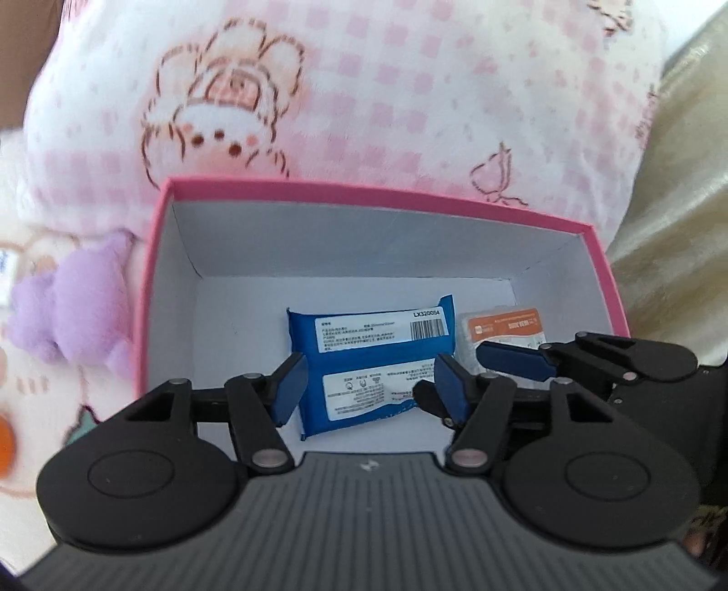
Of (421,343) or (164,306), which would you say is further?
(421,343)

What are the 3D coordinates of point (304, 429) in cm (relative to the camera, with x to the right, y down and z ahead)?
(-4.0, 9.5, 20.2)

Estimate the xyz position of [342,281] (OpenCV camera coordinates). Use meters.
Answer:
(-0.018, 0.000, 0.258)

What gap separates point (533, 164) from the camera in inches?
10.06

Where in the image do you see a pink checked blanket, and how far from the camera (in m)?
(410, 91), 0.205 m

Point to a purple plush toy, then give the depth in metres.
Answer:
(78, 309), 0.151 metres

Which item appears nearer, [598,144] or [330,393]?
[330,393]

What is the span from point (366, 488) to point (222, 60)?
0.721 feet

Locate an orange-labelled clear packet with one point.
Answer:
(501, 330)

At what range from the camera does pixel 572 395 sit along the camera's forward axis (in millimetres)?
78

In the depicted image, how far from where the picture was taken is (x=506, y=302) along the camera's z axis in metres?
0.301

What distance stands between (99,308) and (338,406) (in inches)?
6.45

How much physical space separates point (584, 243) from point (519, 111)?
11.6cm

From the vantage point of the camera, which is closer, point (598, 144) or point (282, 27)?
point (282, 27)

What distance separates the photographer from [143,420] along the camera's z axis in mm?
71

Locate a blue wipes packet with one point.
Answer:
(371, 359)

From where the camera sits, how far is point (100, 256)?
17.3 cm

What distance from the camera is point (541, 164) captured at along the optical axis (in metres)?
0.257

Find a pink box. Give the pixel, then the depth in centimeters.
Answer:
(391, 196), 16.8 centimeters

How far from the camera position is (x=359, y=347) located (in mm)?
221

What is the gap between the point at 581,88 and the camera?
0.220 m

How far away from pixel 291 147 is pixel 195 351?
147 mm
